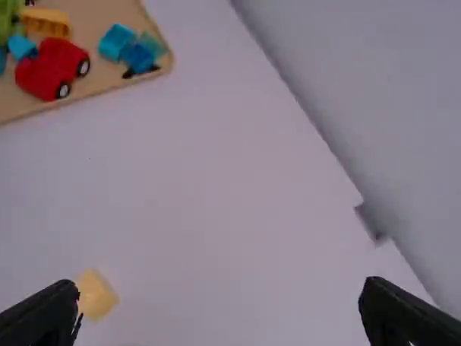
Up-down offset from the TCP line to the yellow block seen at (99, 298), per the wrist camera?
Down: 17.9cm.
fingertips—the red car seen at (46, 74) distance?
Roughly 40.8cm.
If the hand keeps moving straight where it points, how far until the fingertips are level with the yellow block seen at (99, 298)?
Roughly 16.7cm.
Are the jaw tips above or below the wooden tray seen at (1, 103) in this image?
Below.
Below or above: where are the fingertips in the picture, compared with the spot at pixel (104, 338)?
Above.
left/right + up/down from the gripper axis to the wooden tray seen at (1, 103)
Left: 28.5cm, then up: 0.3cm.
